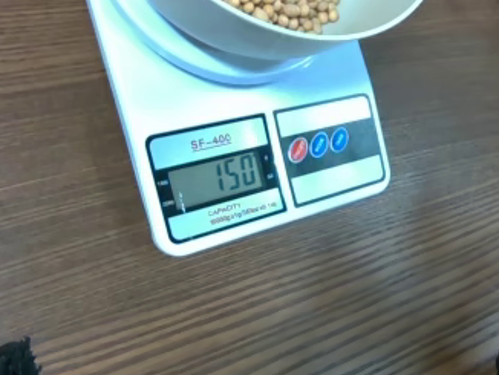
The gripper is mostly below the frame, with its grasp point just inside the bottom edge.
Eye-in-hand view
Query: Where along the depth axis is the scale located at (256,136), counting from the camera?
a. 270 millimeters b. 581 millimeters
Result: a.
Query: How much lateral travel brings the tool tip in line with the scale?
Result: left 13 millimeters
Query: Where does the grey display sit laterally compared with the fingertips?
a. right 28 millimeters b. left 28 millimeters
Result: b.
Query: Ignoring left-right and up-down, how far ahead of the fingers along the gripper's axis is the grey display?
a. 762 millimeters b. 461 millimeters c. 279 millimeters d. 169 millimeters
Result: d.
